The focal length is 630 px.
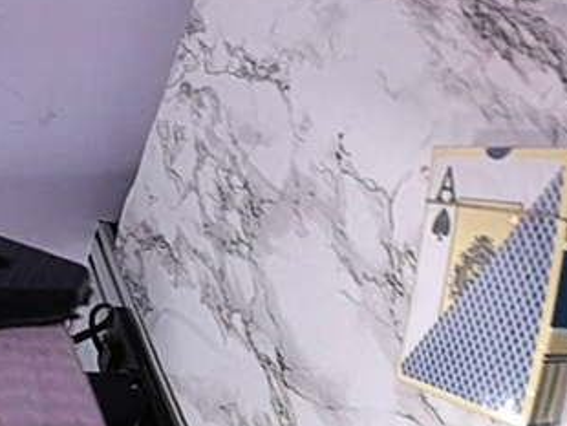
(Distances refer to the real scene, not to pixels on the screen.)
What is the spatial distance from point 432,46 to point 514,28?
46 mm

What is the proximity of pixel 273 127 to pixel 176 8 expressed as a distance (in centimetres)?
22.8

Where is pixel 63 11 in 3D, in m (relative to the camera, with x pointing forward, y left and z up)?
(0.500, 0.184, 0.176)

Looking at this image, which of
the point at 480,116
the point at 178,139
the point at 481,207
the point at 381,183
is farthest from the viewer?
the point at 178,139

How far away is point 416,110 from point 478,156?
2.50 inches

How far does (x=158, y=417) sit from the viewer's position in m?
0.434

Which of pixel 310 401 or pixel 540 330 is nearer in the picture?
pixel 540 330

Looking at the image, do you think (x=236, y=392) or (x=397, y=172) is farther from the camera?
(x=236, y=392)

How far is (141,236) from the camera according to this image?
52.4 centimetres

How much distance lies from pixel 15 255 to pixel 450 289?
0.157 m

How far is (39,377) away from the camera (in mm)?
86

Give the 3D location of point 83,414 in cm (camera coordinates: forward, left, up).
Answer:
(7.9, 2.7, -2.7)

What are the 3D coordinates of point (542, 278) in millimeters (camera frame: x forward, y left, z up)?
(189, -83, -19)

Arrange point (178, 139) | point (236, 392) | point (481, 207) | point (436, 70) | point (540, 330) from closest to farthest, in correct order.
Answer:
point (540, 330) → point (481, 207) → point (436, 70) → point (236, 392) → point (178, 139)

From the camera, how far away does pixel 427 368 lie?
0.223 m

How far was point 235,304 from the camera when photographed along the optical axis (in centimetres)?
38.5

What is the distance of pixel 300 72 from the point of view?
35.7cm

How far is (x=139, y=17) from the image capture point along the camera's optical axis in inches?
20.98

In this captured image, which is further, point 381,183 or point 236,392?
point 236,392

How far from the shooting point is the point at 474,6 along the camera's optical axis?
9.95 inches

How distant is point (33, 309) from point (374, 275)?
0.669ft

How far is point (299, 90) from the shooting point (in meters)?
0.357

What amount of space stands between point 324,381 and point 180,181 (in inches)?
8.90
